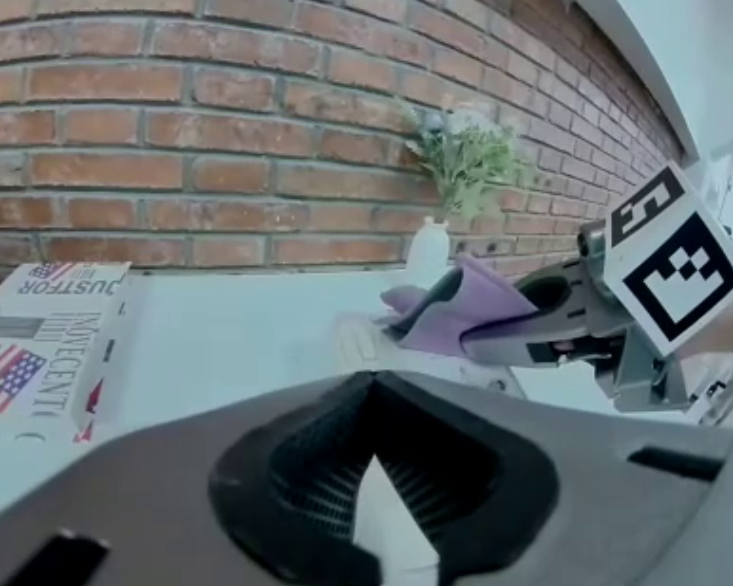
Operator: Who's closer to the camera, the point at column 306, row 93 or the point at column 384, row 249?
Robot: It looks like the point at column 306, row 93 is nearer.
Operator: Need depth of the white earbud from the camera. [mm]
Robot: I can't find the white earbud in this picture.
Operator: From where this photo was taken, how far away is the point at column 306, row 336, in mm?
Robot: The camera is 344 millimetres from the point at column 306, row 336.
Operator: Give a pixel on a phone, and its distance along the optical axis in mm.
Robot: The camera can't see the phone from here.
